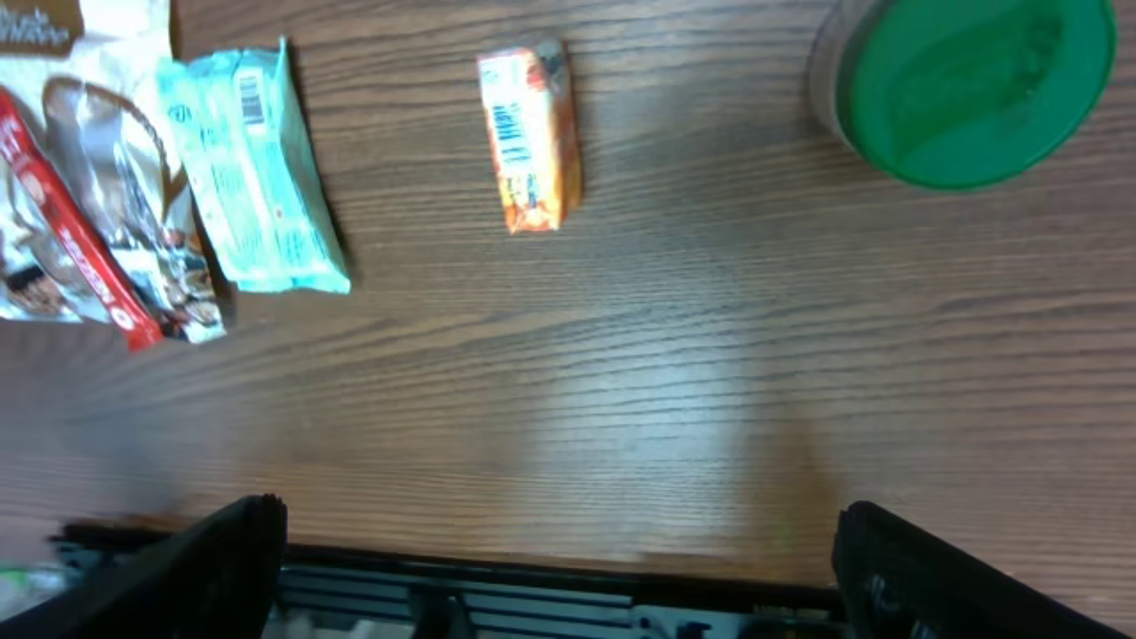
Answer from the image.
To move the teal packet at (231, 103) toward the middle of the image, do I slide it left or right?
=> right
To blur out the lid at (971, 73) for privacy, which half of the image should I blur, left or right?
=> right
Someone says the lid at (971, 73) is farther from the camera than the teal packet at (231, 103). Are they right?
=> no
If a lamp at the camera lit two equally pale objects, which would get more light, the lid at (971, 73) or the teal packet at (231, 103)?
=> the lid
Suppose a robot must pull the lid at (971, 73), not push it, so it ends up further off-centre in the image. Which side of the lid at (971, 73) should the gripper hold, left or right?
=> right
